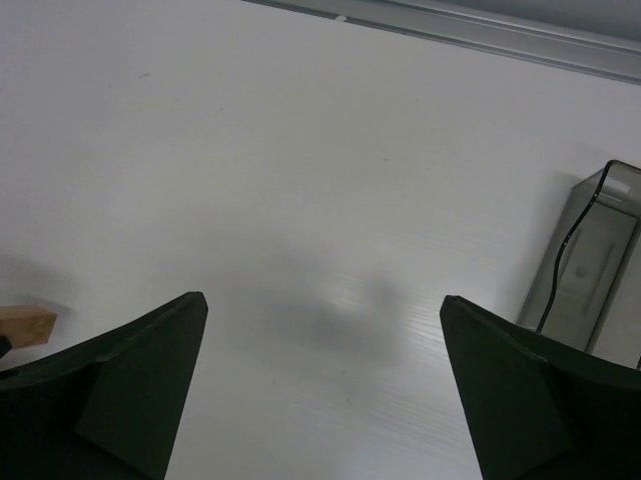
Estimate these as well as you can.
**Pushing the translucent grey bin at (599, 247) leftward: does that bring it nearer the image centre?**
Yes

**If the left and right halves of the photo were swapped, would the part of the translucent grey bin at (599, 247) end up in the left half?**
Yes

